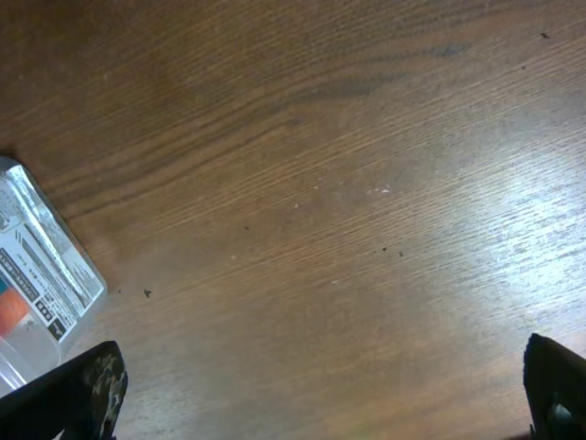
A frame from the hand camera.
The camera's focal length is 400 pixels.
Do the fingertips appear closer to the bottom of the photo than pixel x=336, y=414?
No.
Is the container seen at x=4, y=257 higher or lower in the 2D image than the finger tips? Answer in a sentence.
The container seen at x=4, y=257 is higher in the 2D image.
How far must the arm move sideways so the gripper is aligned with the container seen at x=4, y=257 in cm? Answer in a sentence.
To line the gripper up with the container seen at x=4, y=257, it needs to move 15.2 cm left.
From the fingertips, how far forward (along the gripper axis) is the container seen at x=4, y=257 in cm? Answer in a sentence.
The remaining forward travel before the fingers are even with the container seen at x=4, y=257 is 9.6 cm.
